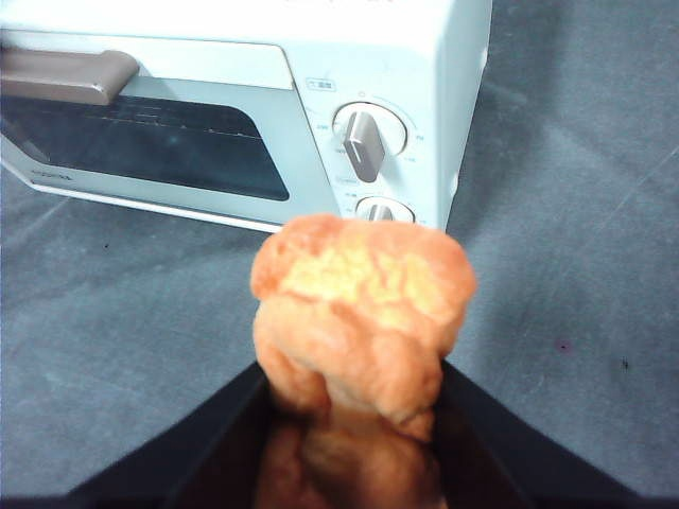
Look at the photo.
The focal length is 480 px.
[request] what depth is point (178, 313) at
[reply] 37.9 centimetres.
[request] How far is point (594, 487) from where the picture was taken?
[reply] 6.7 centimetres.
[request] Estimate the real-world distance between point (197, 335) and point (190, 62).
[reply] 21.3 centimetres.
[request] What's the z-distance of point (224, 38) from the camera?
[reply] 20.6 centimetres.
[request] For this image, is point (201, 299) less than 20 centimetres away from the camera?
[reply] Nope.
